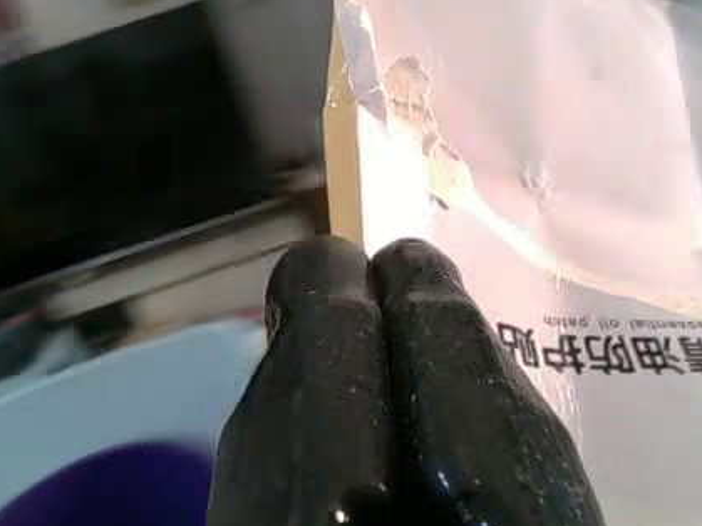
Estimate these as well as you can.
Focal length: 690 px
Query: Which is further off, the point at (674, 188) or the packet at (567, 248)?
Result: point at (674, 188)
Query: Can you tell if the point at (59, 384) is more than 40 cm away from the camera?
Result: yes
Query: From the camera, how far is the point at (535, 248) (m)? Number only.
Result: 0.137
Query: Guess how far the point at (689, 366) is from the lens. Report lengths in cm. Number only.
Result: 12.5
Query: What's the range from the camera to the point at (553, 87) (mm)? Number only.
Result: 158
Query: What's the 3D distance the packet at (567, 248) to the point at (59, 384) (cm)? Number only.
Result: 78.1
